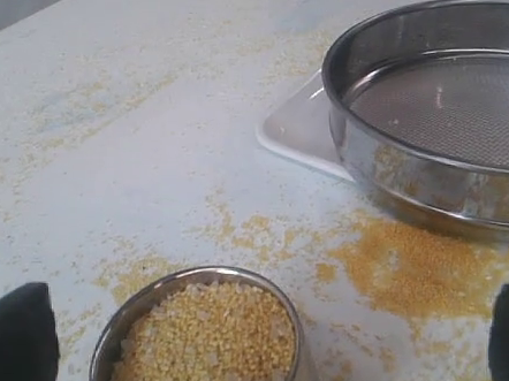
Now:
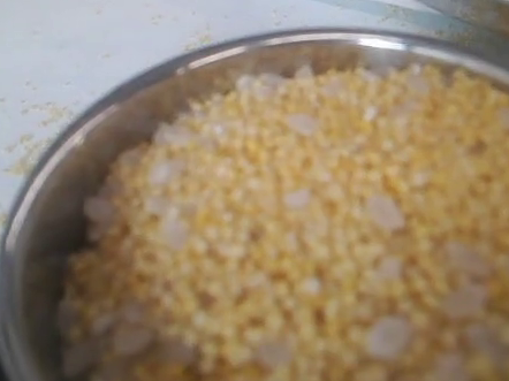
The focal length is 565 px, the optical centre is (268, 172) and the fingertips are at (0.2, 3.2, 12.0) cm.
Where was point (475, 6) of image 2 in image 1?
[378, 189]
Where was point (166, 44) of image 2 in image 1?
[194, 195]
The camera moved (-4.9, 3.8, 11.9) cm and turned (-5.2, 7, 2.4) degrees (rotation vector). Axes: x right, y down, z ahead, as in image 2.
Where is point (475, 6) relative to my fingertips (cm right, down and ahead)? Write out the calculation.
Same point in image 1: (378, 189)
Lens distortion: small
Corrected for the turn = (378, 189) rotated by (5.2, -7, -2.4) degrees = (307, 135)
Parallax in x = 307 - 475 = -168 px
Pixels from centre = 307 - 268 = 39 px
Depth = (focal length * move right - pixels from centre * move ahead) / parallax = (565 * (-4.9) - 39 * 11.9) / (-168) = (-2768.5 - 464.1) / (-168) = -3232.6 / (-168) = 19.2 cm
Right of the camera = (x - centre x) * depth / focal length = (475 - 268) * 19.2 / 565 = 7.0 cm
Down from the camera = (y - centre y) * depth / focal length = (6 - 172) * 19.2 / 565 = -5.6 cm
From the fingertips = (right, down, depth) - fingertips = (7.0, -5.6, 19.2) - (0.2, 3.2, 12.0) = (6.8, -8.8, 7.2) cm
Between the fingers? no
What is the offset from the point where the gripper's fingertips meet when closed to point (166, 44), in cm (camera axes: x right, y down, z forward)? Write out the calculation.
Same point in image 1: (194, 195)
Lens distortion: small
Corrected for the turn = (194, 195) rotated by (5.2, -7, -2.4) degrees = (122, 148)
Parallax in y = 148 - 44 = 104 px
Pixels from centre = 148 - 172 = -24 px
Depth = (focal length * move down - pixels from centre * move ahead) / parallax = (565 * 3.8 - (-24) * 11.9) / 104 = (2147 - (-285.6)) / 104 = 2432.6 / 104 = 23.4 cm
Right of the camera = (x - centre x) * depth / focal length = (166 - 268) * 23.4 / 565 = -4.2 cm
Down from the camera = (y - centre y) * depth / focal length = (44 - 172) * 23.4 / 565 = -5.3 cm
From the fingertips = (right, down, depth) - fingertips = (-4.2, -5.3, 23.4) - (0.2, 3.2, 12.0) = (-4.4, -8.5, 11.4) cm
Between the fingers? no
